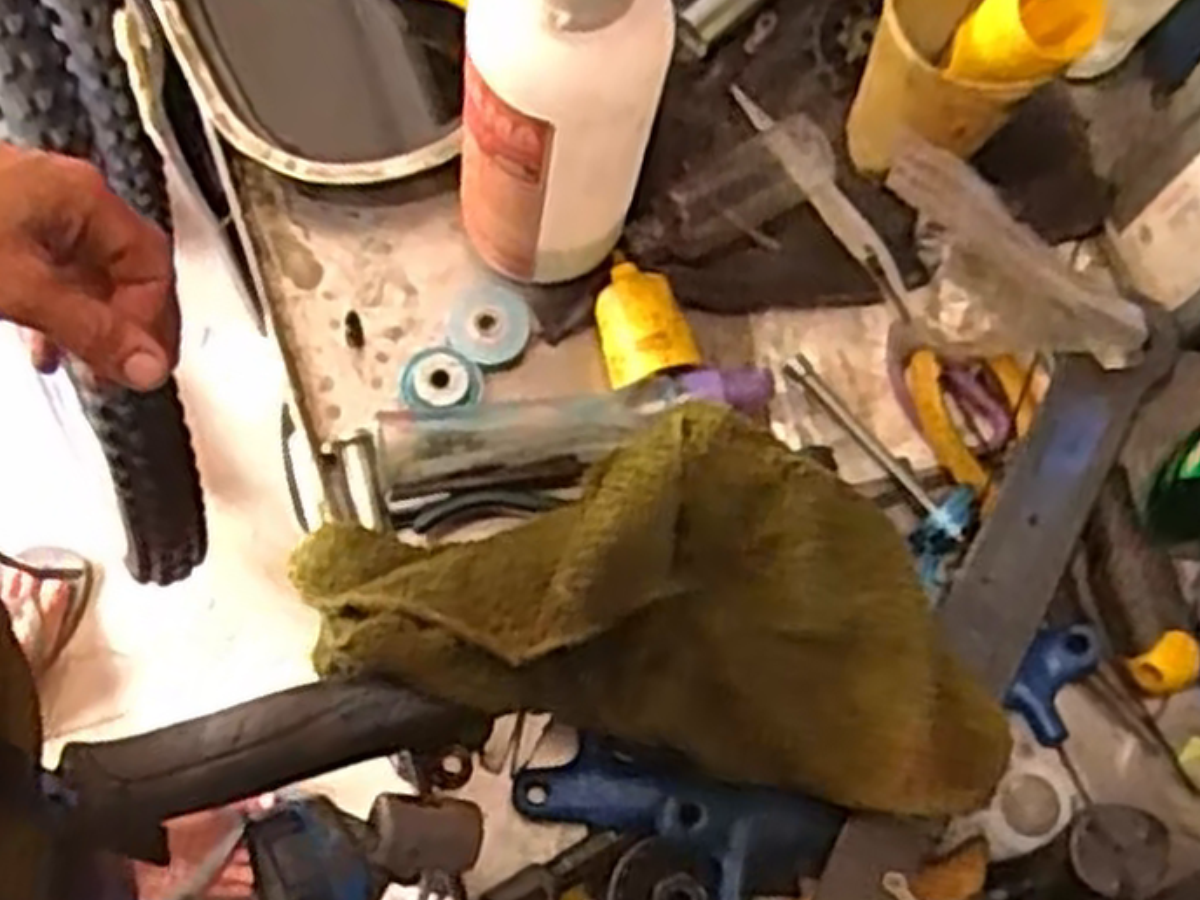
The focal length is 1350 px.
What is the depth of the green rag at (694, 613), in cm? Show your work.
Edges: (296, 550), (1011, 735)
Actual size ~ 29.3 cm
Size in pixels = sqrt((1011 - 296)**2 + (735 - 550)**2) = 739 px
Distance from the camera = focal length * actual size / size in pixels = 1350 * 29.3 / 739 = 53.5 cm
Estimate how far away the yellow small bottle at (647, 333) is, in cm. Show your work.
Edges: (620, 260), (655, 380)
Actual size ~ 5.5 cm
Size in pixels = sqrt((655 - 620)**2 + (380 - 260)**2) = 125 px
Distance from the camera = focal length * actual size / size in pixels = 1350 * 5.5 / 125 = 59.4 cm
